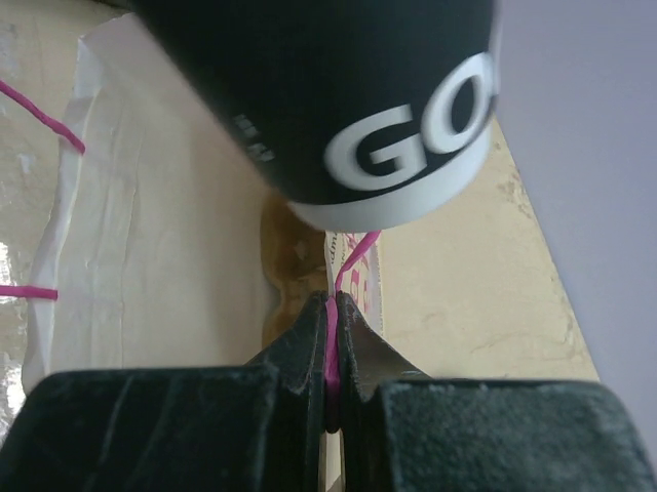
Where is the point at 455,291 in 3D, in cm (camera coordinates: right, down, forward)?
(15.5, 5.1, 52.6)

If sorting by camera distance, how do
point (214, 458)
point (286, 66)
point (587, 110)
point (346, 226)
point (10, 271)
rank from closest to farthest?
1. point (214, 458)
2. point (286, 66)
3. point (346, 226)
4. point (10, 271)
5. point (587, 110)

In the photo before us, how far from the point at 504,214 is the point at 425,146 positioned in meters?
0.566

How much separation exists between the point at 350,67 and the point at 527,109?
640 mm

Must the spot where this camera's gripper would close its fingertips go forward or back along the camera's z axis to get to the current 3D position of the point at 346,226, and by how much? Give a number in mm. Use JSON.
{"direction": "back", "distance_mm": 37}

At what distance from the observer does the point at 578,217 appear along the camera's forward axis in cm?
57.7

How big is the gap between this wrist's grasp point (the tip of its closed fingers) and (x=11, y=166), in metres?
0.366

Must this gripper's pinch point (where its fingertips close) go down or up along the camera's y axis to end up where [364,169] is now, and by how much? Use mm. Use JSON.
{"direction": "up", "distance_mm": 37}

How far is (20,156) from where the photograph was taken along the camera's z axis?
0.359m

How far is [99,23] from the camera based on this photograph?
42.1 centimetres

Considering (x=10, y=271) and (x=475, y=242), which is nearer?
(x=10, y=271)

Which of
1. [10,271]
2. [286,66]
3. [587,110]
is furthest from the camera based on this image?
[587,110]

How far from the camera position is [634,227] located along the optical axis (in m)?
0.517

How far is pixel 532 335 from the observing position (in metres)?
0.562

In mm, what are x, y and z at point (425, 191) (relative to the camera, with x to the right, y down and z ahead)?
(22, -15, 99)

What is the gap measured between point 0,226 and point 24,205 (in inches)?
0.97

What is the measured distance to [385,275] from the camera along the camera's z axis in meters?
0.488

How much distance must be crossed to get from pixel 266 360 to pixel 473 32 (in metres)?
0.076

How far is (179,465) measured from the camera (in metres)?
0.029

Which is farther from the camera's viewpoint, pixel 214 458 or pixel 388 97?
pixel 388 97

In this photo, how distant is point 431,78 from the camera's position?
7.5 cm

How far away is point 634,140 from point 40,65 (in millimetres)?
670

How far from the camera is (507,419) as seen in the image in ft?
0.103

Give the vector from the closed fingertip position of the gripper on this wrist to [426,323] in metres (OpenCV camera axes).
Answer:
(0.111, 0.069, 0.345)

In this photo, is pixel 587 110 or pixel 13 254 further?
pixel 587 110

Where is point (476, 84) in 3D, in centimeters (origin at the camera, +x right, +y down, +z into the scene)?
(2.9, -3.5, 8.3)

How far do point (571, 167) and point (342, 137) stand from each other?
599 mm
